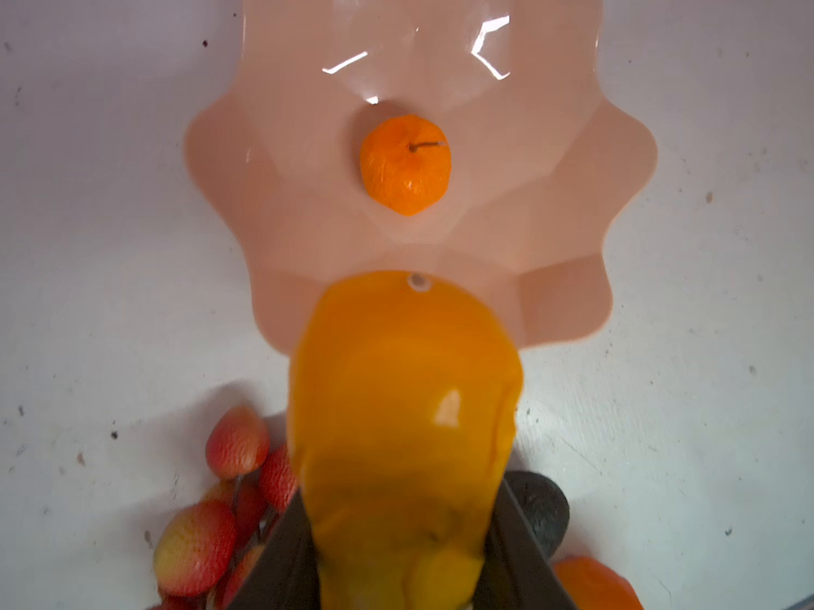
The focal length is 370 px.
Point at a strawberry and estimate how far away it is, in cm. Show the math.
Location: (236, 447)
Endpoints: (217, 424), (258, 466)
Apparent size = √((258 - 217)² + (466 - 424)²) = 59 px
Actual size ≈ 3.4 cm
Depth = focal length × actual size / apparent size = 370 × 3.4 / 59 = 21.3 cm
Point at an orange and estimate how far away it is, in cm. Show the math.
Location: (404, 154)
Endpoints: (364, 185), (448, 143)
Apparent size = √((448 - 364)² + (185 - 143)²) = 94 px
Actual size ≈ 5.6 cm
Depth = focal length × actual size / apparent size = 370 × 5.6 / 94 = 22.0 cm
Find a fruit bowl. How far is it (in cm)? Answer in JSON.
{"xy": [375, 36], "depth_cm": 23.3}
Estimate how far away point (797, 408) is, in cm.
30.5
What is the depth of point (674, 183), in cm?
29.4
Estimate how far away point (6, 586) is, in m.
0.23
